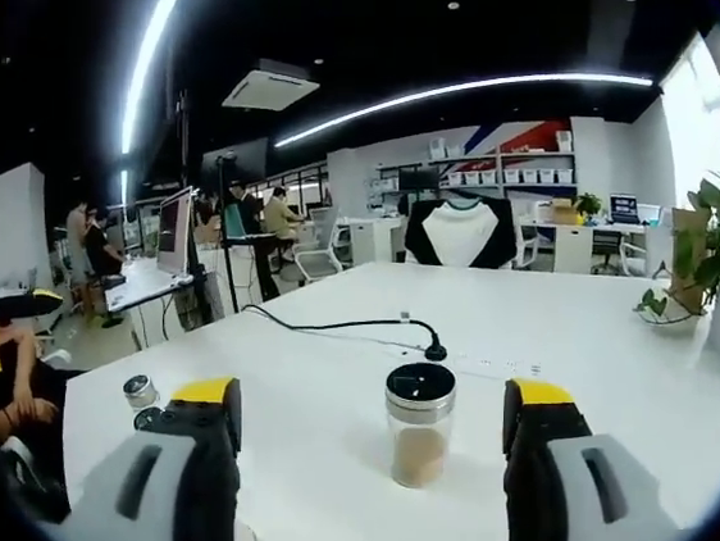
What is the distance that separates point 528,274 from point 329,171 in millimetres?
5516

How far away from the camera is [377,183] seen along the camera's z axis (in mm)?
5773

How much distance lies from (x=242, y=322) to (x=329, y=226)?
168.1 cm

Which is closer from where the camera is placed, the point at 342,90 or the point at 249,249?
the point at 249,249

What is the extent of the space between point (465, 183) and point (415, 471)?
5.180 m

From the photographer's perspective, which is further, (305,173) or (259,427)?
(305,173)

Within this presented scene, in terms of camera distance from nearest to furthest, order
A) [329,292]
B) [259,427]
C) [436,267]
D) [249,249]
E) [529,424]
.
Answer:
1. [529,424]
2. [259,427]
3. [329,292]
4. [436,267]
5. [249,249]

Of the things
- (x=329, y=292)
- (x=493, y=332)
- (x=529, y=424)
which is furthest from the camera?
(x=329, y=292)

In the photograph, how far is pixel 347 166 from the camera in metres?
5.740

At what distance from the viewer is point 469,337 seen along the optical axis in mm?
461

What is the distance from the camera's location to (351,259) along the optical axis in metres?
3.973

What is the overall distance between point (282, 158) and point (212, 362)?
6.092m

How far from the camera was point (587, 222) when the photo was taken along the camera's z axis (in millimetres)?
1867

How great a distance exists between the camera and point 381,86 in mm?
3332

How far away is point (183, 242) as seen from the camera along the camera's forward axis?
23.98 inches

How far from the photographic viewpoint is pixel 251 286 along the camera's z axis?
2.047 m

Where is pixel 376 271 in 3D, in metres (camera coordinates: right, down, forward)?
(0.060, 0.002, 1.021)

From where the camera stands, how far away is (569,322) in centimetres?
42.8

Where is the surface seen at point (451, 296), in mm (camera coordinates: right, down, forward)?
(240, 70, 680)

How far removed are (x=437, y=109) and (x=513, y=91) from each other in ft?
5.371

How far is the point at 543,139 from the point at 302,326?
510.4cm

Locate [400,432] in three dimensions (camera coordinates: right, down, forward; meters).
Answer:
(0.030, 0.126, 0.180)

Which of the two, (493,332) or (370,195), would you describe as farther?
(370,195)
